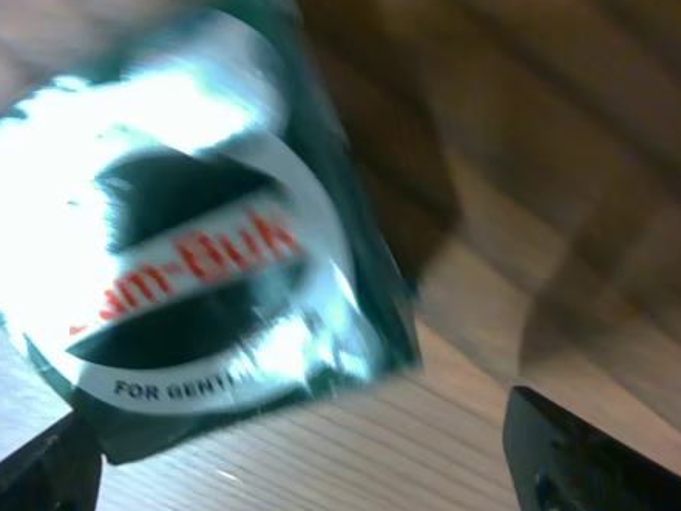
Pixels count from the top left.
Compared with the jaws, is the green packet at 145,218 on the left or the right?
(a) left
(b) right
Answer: a
